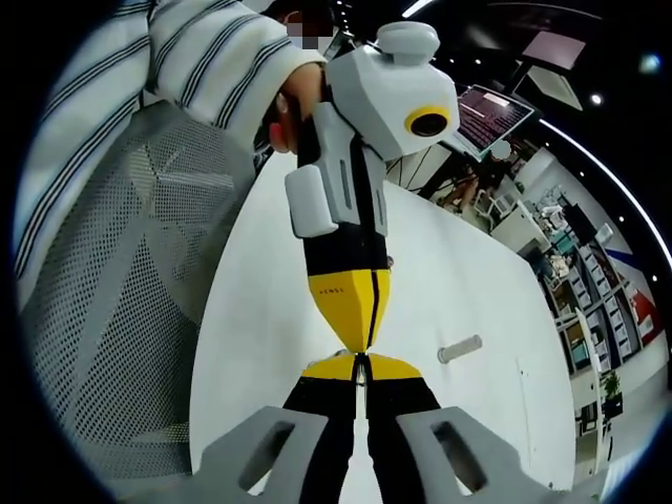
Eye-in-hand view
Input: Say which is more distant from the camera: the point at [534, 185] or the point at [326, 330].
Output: My answer is the point at [534, 185].
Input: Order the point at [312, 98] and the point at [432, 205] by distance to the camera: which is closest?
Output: That's the point at [312, 98].
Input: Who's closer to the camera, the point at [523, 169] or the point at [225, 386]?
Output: The point at [225, 386].
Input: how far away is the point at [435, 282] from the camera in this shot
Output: About 37.0 cm from the camera.
